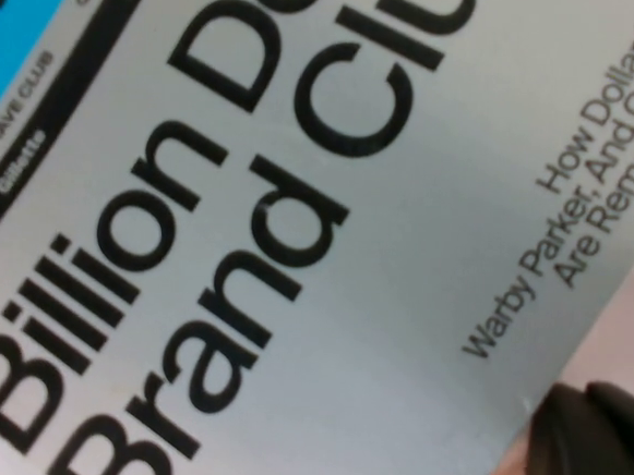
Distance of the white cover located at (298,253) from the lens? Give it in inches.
The depth is 4.5 in.
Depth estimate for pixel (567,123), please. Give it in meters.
That's 0.109 m.
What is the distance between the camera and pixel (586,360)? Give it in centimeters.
That's 13.3 cm.
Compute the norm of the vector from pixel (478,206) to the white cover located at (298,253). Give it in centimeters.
I'd say 3.2 cm.
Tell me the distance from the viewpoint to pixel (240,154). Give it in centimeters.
I'd estimate 12.0 cm.
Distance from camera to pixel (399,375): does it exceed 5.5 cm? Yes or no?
yes
